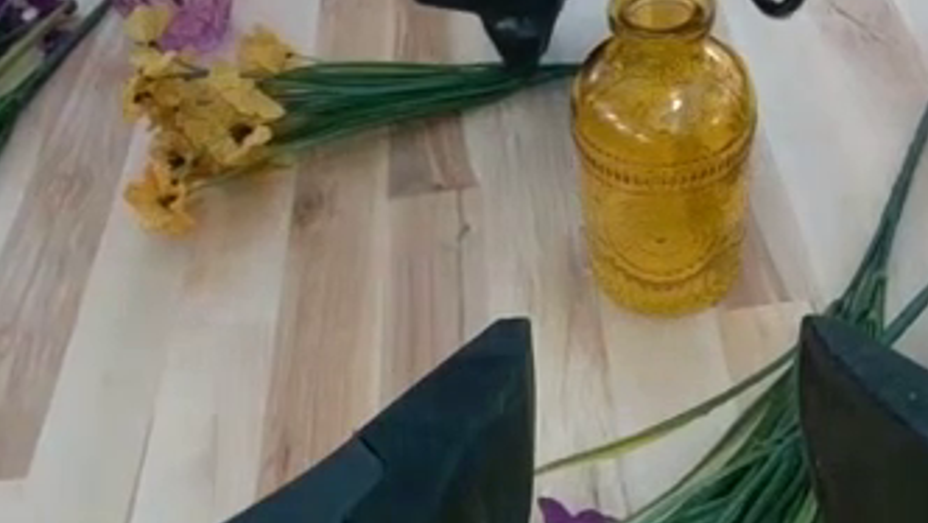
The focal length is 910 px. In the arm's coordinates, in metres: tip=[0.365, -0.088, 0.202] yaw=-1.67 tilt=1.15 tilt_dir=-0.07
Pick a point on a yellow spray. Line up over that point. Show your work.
Yellow spray: at (280, 104)
Going straight down, the gripper lands: below the image
Gap right in the image ≈ -0.167 m
Gap up in the image ≈ 0.275 m
Image right, in the arm's axes = (cos(yaw), sin(yaw)) = (cos(-1.67), sin(-1.67)) = (-0.099, -0.995)
Image up, in the arm's axes = (-sin(yaw), cos(yaw)) = (0.995, -0.099)
Move = gap right × image right + gap up × image up = -0.167 × (-0.099, -0.995) + 0.275 × (0.995, -0.099) = (0.290, 0.139) m
New position = tip + move = (0.365, -0.088) + (0.290, 0.139) = (0.655, 0.051) m
Distance to move = √(0.290² + 0.139²) = 0.322 m
Already lined up (within 0.02 m)? 0.322 ≥ 0.02, so no
